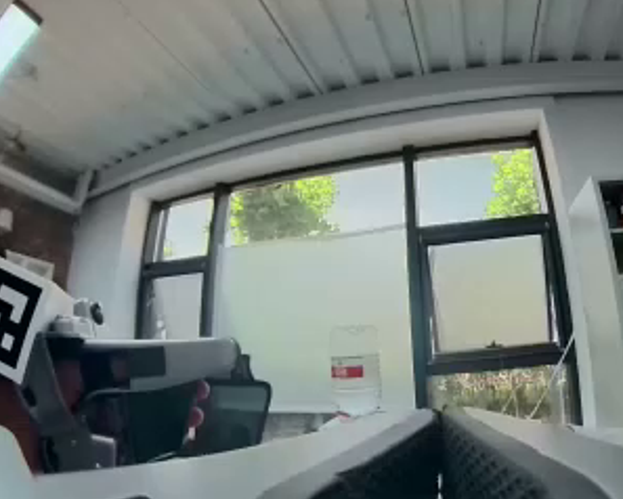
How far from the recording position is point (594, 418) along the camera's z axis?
1.09 metres

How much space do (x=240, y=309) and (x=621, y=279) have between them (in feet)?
8.68

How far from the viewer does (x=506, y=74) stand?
173.6 centimetres

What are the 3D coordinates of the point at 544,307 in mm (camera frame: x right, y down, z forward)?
(1512, 405, 1708)

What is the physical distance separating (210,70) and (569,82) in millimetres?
2553

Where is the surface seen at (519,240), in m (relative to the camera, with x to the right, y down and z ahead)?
(1.394, -0.067, 1.852)

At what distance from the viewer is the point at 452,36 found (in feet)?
5.46

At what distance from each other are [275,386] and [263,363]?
0.676 ft

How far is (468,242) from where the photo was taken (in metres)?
2.02

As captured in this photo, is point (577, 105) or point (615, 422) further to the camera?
point (577, 105)

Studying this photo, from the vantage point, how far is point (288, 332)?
2.49 meters

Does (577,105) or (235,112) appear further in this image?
(235,112)

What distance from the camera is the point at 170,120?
2.88 metres

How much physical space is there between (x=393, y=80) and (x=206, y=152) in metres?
1.72

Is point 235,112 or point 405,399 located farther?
point 235,112

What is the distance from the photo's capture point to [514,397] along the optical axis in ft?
5.49

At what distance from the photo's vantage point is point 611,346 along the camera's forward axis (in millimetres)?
921

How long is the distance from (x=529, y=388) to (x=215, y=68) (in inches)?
123.36

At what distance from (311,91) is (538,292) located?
224.1 cm

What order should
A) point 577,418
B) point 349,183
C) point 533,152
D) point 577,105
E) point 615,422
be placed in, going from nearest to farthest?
1. point 615,422
2. point 577,418
3. point 577,105
4. point 533,152
5. point 349,183

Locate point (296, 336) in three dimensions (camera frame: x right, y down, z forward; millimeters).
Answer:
(-127, 650, 2447)

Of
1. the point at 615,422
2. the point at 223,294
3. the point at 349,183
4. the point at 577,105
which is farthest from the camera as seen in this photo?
the point at 223,294

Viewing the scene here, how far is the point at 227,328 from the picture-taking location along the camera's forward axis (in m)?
2.78
